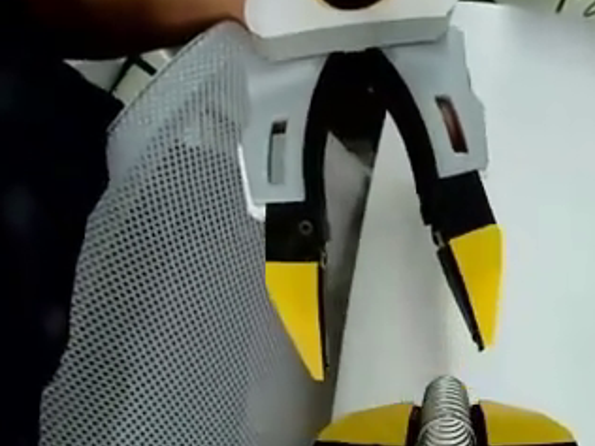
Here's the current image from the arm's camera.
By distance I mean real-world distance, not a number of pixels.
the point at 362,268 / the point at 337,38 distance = 0.183 m
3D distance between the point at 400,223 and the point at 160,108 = 0.189 m
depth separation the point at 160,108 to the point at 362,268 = 0.083 m
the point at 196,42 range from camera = 0.210 m
